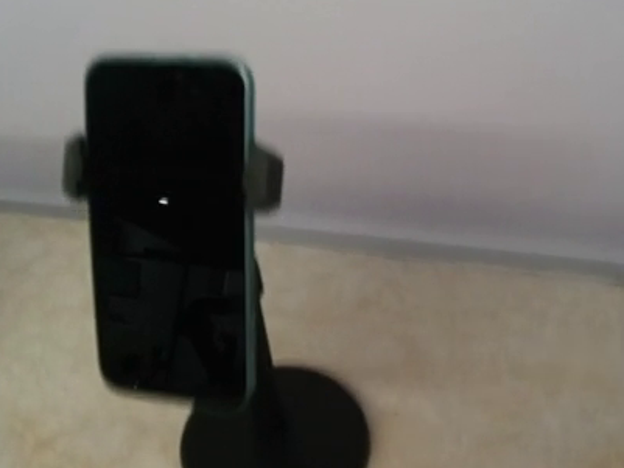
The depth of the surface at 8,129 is 67 cm.
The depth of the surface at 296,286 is 58 cm.
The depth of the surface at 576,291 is 54 cm.
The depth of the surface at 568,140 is 53 cm.
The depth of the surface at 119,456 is 47 cm.
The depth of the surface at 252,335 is 32 cm.
